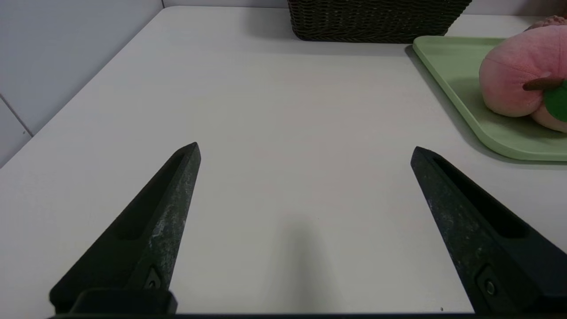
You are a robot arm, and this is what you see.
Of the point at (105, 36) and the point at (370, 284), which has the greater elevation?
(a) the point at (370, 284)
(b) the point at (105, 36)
b
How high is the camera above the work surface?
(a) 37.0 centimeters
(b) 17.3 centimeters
b
